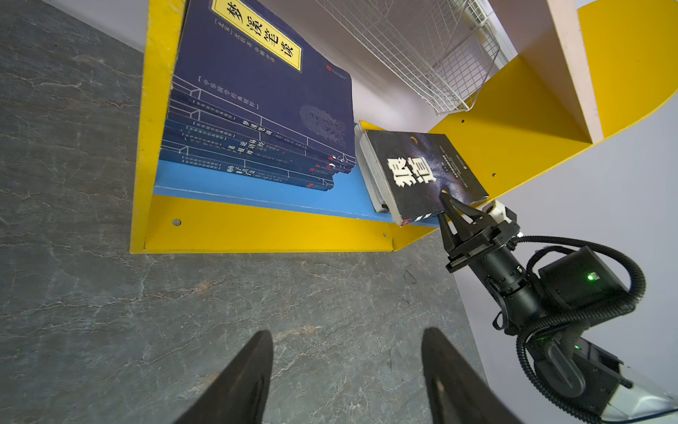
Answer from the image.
The spot at (78, 287) is at a depth of two hundred forty-four millimetres.
Depth comparison of the spot at (530, 292) and the spot at (225, 75): the farther is the spot at (530, 292).
The spot at (101, 400) appears at a camera distance of two hundred twenty-one millimetres.
Of the two, the spot at (542, 303) and the spot at (90, 370), the farther is the spot at (542, 303).
From the viewpoint of this photo, the spot at (611, 405) is two hundred forty-five millimetres away.
